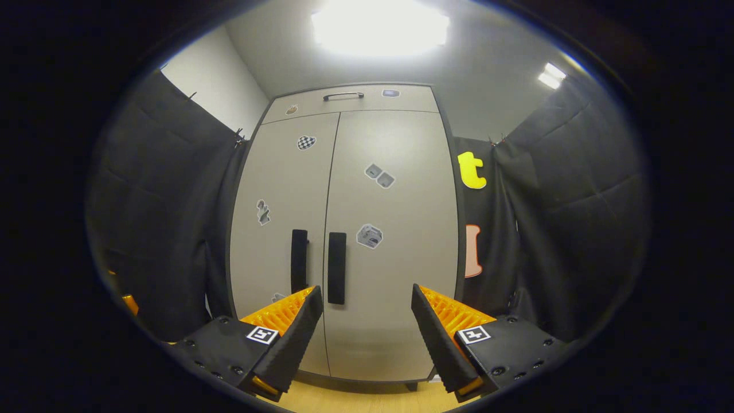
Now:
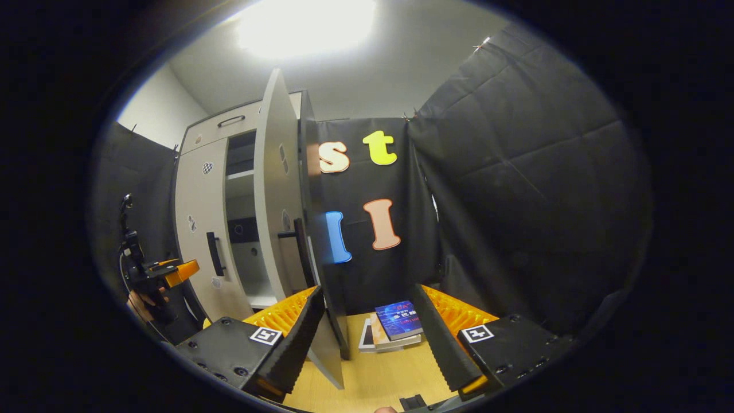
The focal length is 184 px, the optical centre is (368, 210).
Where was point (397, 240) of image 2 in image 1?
[479, 269]
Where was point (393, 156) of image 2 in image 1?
[483, 180]
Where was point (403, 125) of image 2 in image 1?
[489, 149]
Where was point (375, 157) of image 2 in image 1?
[466, 179]
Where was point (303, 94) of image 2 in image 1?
[432, 90]
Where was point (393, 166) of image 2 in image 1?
[483, 191]
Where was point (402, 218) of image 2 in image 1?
[486, 248]
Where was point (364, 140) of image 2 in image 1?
[458, 159]
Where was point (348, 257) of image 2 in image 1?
hidden
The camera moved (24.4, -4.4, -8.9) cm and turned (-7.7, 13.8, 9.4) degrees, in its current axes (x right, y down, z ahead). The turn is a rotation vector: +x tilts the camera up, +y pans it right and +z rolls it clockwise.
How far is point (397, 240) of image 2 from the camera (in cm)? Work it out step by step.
In image 1: (479, 269)
Lens distortion: too large to triangulate
Depth by eye ≈ 107.9 cm
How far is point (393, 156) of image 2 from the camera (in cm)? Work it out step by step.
In image 1: (483, 180)
Lens distortion: too large to triangulate
Depth by eye ≈ 115.0 cm
